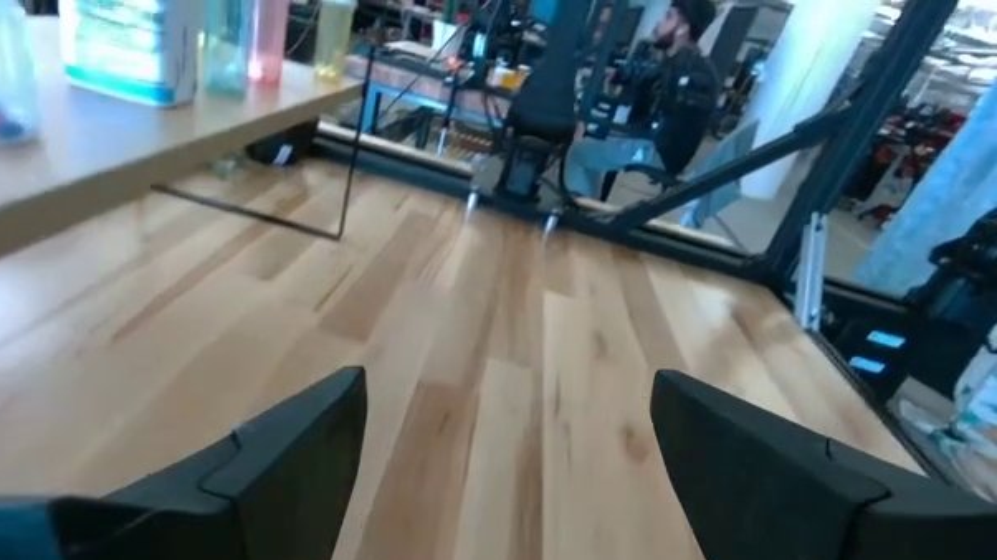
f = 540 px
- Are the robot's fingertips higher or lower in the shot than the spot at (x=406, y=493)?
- Higher.
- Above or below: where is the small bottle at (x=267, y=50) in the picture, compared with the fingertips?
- Above.
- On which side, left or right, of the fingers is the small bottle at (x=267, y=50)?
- Left.
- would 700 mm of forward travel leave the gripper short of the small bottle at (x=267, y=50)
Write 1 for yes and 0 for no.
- 0
